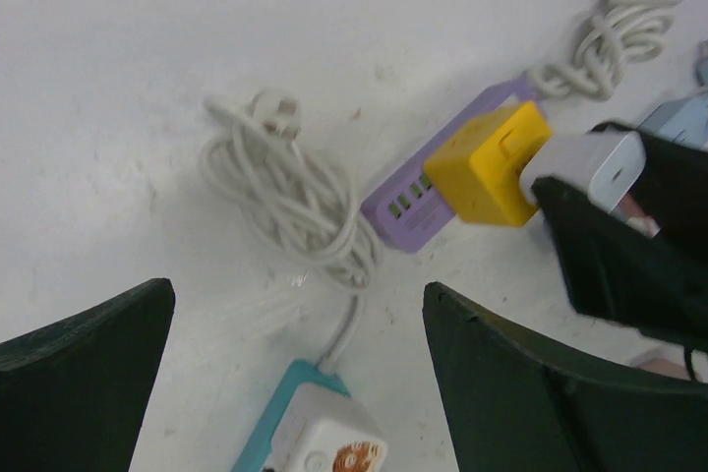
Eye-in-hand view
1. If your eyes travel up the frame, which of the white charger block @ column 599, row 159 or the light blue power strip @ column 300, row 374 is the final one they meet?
The white charger block
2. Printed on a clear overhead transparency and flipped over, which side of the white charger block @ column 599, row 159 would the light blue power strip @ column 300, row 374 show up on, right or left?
Right
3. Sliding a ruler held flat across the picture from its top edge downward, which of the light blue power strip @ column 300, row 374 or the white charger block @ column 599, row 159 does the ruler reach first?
The white charger block
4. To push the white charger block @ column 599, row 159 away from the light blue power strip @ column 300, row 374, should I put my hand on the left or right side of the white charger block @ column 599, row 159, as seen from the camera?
Left
